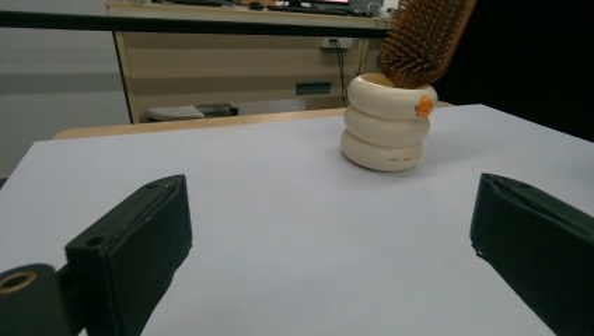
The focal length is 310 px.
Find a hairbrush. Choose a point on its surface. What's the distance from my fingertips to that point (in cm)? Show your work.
Where the fingertips would meet: at (323, 188), depth ≈ 11.4 cm
Hairbrush: at (426, 31), depth ≈ 34.1 cm
Ahead = object depth − fingertip depth = 34.1 − 11.4 = 22.7 cm
Right of the fingertips ≈ 13.6 cm
Down from the fingertips ≈ -16.2 cm
Distance = √(ahead² + right² + down²) = √(22.7² + 13.6² + (-16.2)²) = 31.0 cm
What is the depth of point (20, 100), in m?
1.119
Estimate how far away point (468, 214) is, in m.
0.300
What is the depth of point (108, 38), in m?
1.167
